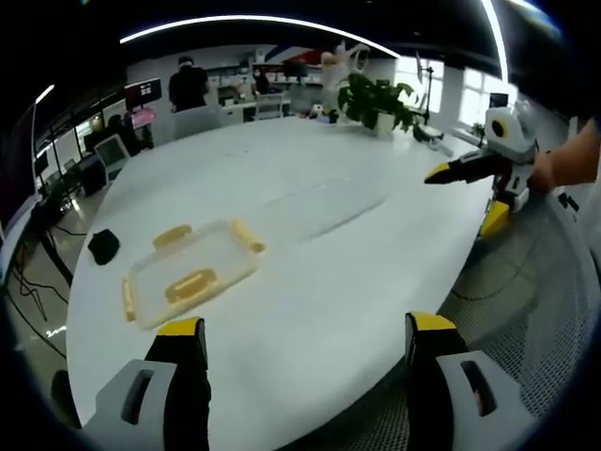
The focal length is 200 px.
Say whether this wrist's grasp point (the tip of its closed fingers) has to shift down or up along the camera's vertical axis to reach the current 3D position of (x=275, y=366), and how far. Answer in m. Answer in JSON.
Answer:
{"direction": "down", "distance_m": 0.069}

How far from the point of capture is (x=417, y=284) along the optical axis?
20.6 centimetres

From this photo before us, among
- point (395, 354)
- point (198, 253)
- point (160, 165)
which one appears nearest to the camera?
point (395, 354)

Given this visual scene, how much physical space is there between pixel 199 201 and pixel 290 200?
0.18 meters

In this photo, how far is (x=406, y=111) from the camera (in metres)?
0.65

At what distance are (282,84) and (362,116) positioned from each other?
4550 millimetres

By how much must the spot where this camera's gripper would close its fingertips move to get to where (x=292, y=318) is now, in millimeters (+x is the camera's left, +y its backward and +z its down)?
(10, -54, 38)

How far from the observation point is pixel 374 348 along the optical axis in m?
0.15

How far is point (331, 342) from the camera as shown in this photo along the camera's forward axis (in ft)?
0.52

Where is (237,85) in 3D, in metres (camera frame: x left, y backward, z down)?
(1.383, -3.113, -2.858)

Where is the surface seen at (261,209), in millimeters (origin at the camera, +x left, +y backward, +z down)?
(72, -321, -29)

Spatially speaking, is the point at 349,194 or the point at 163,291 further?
the point at 349,194

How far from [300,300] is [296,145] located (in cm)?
53.5

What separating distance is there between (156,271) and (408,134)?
47.29 inches

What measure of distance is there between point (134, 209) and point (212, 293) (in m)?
0.33

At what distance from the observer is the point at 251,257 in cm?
23.7

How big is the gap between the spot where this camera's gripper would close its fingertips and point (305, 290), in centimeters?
8.2

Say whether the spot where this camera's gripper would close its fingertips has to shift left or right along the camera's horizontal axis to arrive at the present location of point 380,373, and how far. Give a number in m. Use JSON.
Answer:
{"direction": "right", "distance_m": 0.068}

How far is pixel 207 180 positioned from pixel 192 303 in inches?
12.62

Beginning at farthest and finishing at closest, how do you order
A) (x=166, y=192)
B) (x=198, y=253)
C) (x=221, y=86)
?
(x=221, y=86) → (x=166, y=192) → (x=198, y=253)

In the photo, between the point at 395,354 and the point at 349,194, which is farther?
the point at 349,194

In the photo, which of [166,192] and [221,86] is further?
[221,86]

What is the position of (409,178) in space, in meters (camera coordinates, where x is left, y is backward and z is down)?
(-0.261, -0.441, -0.122)

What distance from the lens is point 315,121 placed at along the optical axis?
1.00m

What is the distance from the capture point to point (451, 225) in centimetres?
29.5

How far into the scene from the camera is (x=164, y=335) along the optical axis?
0.07 metres

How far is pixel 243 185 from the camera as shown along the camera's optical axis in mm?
385
